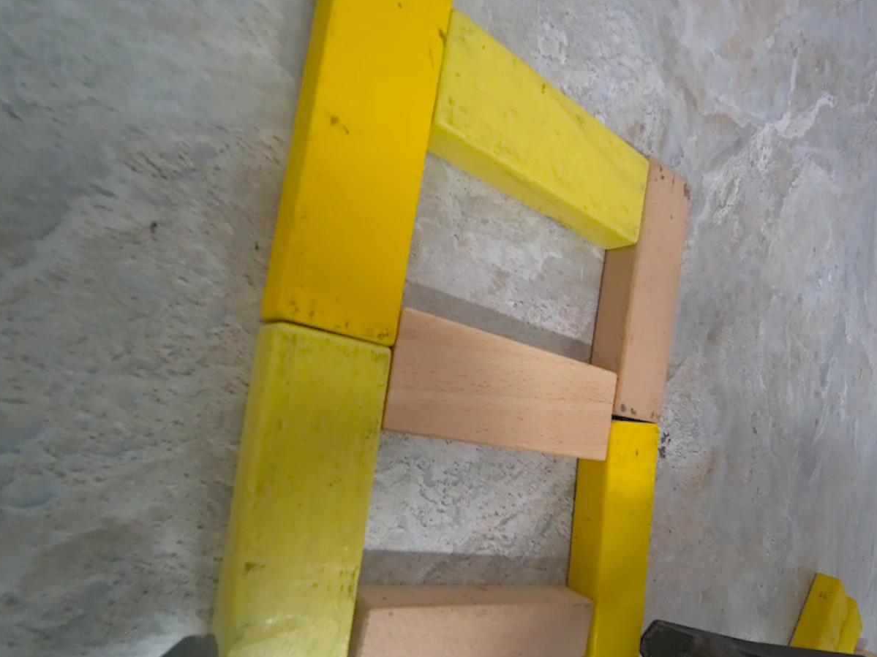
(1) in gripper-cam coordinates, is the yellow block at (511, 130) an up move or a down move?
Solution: Up
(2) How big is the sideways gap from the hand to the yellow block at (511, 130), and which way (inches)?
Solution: 0.7 inches right
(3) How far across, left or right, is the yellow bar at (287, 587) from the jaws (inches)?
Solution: 1.4 inches left
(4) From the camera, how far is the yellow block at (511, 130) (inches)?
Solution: 5.4 inches
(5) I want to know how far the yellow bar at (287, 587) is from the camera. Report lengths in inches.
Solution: 4.2 inches
